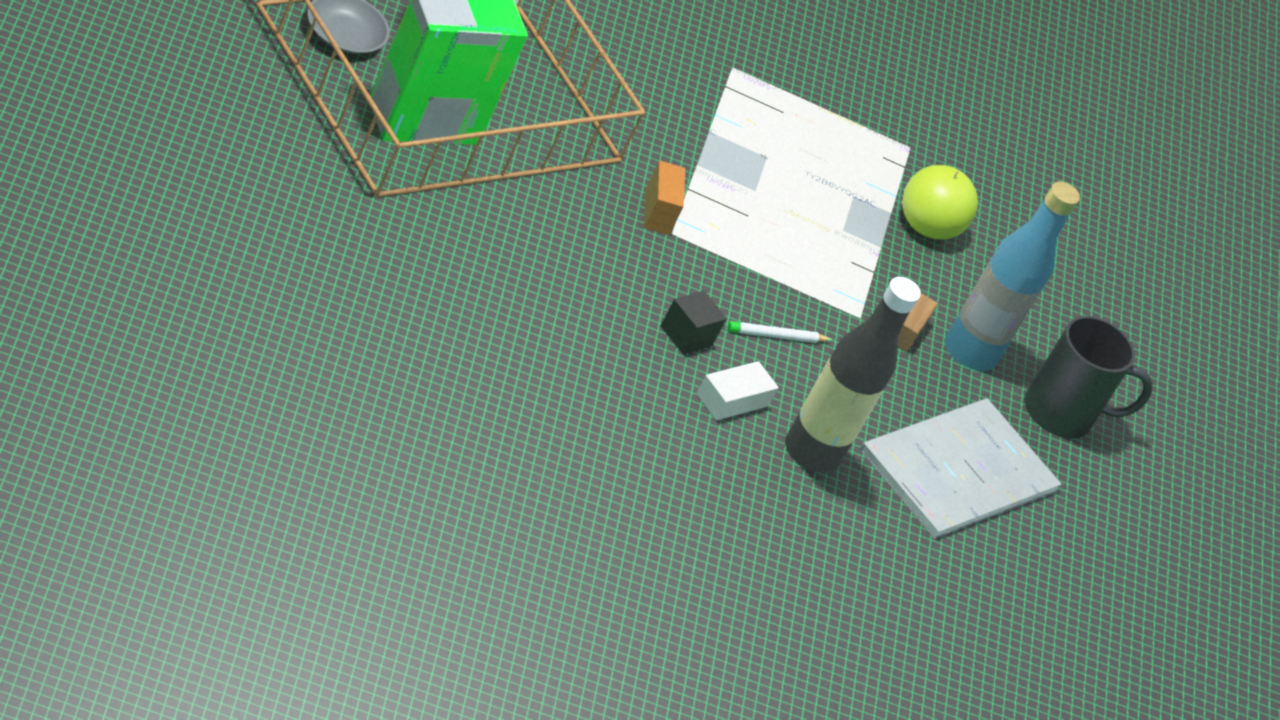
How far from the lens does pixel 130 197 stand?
11.945ft

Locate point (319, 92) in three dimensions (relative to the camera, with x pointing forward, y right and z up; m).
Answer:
(3.822, -0.320, 0.267)

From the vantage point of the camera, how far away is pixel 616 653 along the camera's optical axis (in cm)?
345.8

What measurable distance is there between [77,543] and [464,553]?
1.194 feet

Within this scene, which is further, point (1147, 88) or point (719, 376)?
point (1147, 88)

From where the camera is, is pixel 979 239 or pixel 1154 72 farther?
pixel 1154 72

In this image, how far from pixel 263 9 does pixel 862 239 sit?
663mm

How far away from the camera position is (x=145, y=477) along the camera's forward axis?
11.163 feet

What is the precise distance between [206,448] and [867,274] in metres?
0.816

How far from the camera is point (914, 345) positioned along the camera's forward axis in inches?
153.44

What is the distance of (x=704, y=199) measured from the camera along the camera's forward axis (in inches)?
155.04

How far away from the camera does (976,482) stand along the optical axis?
12.373 ft

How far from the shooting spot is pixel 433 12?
12.276 ft

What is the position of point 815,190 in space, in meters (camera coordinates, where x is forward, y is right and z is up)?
(4.012, 0.184, 0.178)

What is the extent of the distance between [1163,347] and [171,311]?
1.100m

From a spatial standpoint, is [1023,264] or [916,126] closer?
[1023,264]

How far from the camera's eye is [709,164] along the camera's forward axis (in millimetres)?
3980
